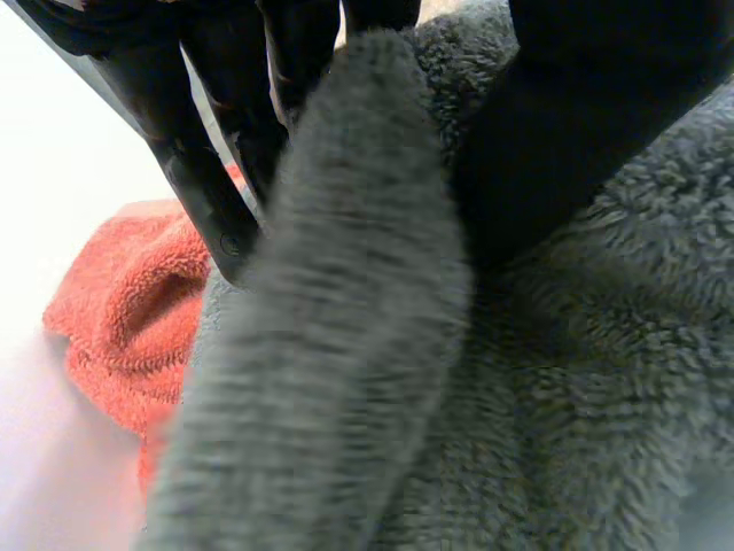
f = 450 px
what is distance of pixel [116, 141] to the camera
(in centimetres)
44.6 cm

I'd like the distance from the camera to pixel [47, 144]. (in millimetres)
382 mm

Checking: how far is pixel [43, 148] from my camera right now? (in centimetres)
37.7 cm

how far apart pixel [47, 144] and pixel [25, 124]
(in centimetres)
2.0 cm

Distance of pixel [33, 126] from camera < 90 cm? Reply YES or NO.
YES

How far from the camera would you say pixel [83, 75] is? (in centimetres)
46.1 cm

